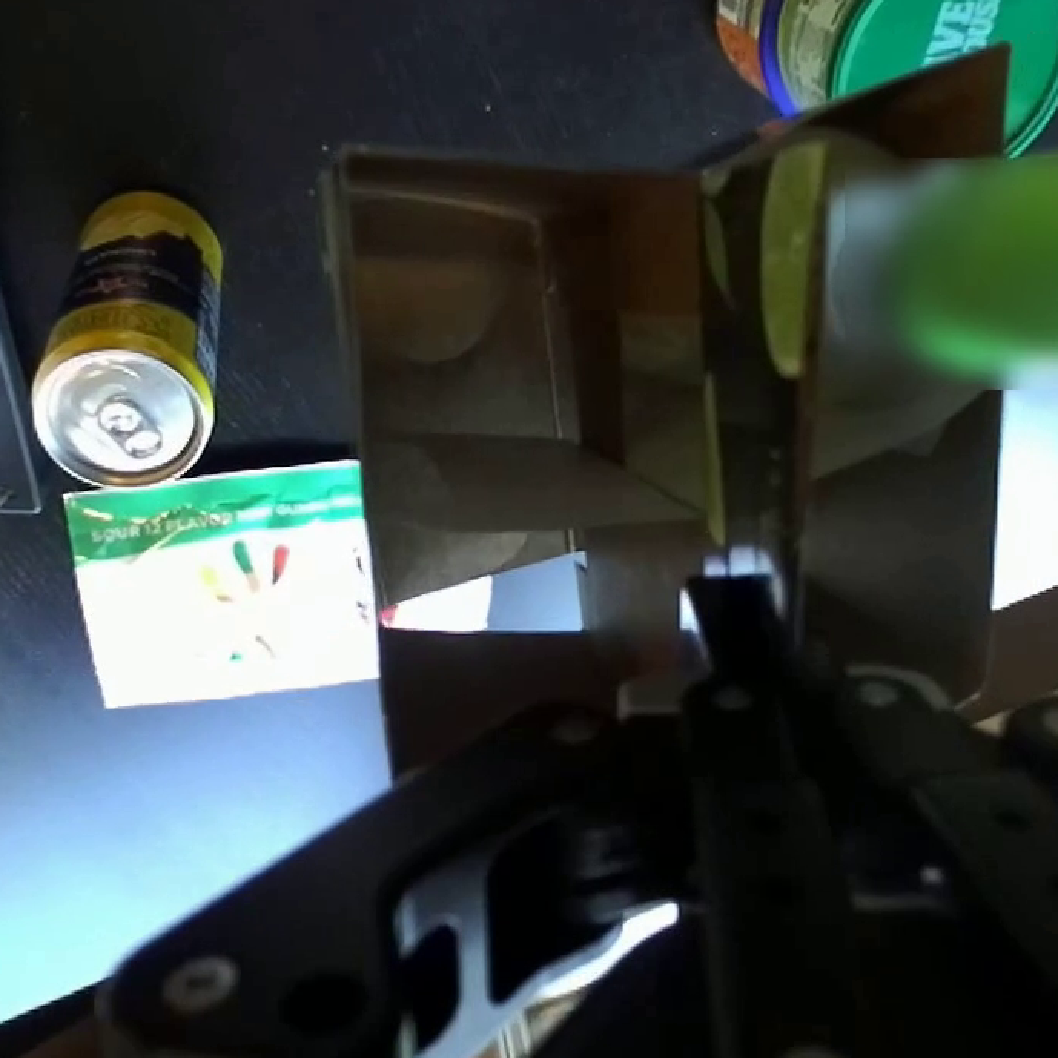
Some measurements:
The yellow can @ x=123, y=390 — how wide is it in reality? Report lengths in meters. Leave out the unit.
0.055
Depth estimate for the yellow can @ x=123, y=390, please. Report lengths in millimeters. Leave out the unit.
371
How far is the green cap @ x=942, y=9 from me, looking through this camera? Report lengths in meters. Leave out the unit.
0.371
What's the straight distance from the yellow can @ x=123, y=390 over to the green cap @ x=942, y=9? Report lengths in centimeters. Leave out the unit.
29.7
